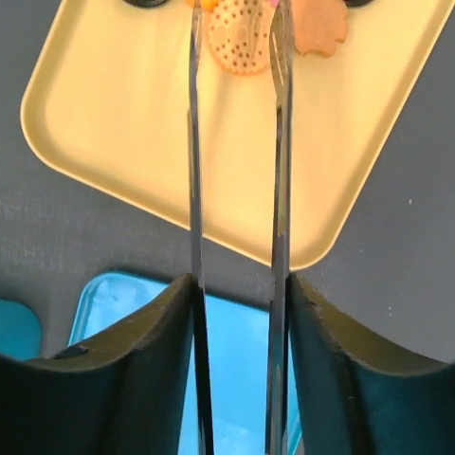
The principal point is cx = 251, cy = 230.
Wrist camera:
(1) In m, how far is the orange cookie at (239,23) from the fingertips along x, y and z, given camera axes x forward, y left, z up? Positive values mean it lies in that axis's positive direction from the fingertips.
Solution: (0.085, 0.004, 0.152)
